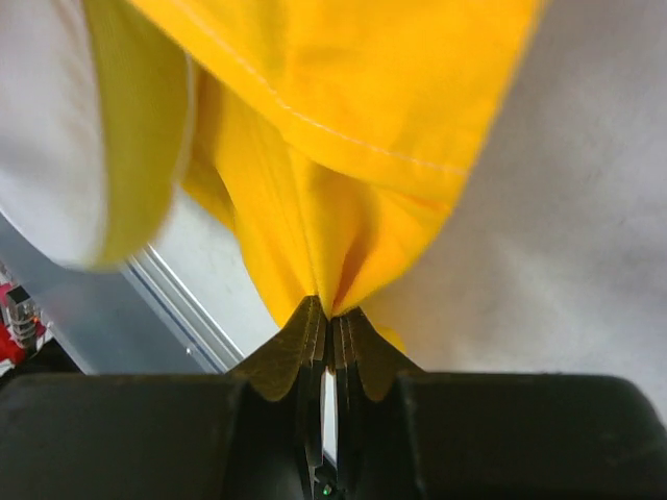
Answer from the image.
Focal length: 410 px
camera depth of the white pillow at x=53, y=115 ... 14.1 cm
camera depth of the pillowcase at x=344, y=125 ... 12.4 cm
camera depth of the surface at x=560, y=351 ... 18.2 cm
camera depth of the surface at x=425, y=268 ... 20.5 cm
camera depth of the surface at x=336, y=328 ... 11.2 cm
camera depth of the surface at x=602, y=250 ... 15.3 cm
